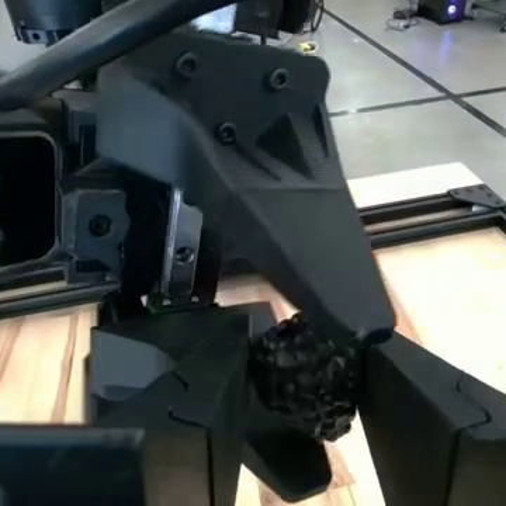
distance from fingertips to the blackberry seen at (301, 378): 0.024 m
